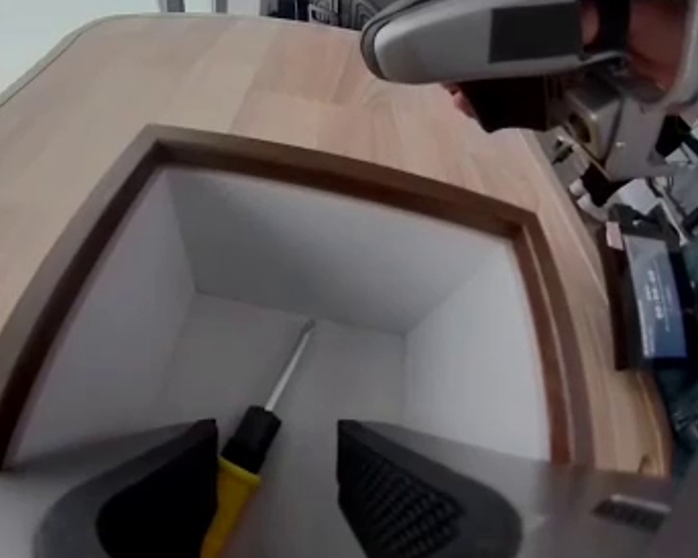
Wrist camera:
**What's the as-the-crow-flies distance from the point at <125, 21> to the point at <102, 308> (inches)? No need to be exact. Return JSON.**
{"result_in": 25}

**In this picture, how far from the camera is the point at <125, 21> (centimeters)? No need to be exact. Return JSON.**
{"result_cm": 34}

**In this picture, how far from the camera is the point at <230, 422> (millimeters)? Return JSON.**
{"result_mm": 121}

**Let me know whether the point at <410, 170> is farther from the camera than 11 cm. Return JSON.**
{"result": true}

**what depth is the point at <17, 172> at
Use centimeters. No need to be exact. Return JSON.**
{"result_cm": 15}

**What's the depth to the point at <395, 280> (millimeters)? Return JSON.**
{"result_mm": 124}

